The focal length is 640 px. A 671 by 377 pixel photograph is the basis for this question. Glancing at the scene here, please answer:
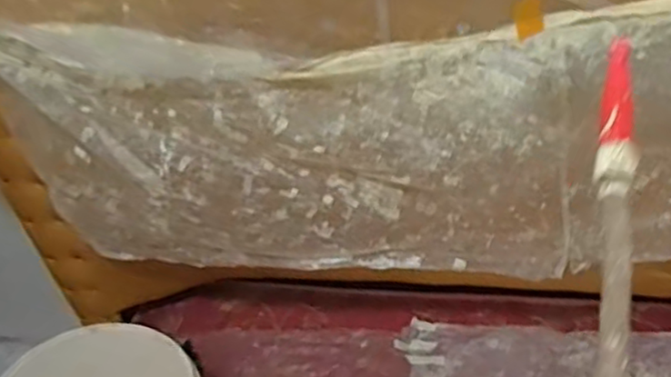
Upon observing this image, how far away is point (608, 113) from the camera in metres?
0.49

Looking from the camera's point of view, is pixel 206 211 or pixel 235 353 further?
pixel 235 353

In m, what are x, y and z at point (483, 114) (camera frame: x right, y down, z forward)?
(0.249, -0.126, 1.055)

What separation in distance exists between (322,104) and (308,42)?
0.377 feet

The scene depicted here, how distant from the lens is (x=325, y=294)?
63.73 inches

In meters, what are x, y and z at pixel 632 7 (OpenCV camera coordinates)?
(0.456, -0.283, 0.931)

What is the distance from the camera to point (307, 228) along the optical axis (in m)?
1.18

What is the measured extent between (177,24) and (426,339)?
2.790 ft

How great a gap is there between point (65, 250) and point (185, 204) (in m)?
0.38

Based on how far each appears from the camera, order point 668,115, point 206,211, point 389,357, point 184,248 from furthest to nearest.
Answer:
point 389,357
point 184,248
point 206,211
point 668,115

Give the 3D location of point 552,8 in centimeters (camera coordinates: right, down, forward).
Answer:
(34.1, -28.5, 97.6)

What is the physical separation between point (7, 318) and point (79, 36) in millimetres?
1262

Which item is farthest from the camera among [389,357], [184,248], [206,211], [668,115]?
[389,357]

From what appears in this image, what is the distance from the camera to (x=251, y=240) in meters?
1.22

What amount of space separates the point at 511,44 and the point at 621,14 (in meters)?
0.18

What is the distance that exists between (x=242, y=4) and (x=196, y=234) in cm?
41.7

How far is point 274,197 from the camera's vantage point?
1.15 meters

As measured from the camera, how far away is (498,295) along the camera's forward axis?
5.069 feet

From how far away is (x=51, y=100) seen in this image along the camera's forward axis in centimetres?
109.1

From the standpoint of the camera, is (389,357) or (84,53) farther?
(389,357)

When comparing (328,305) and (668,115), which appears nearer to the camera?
(668,115)

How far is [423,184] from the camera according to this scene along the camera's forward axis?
1130mm

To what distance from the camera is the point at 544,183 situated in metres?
1.13
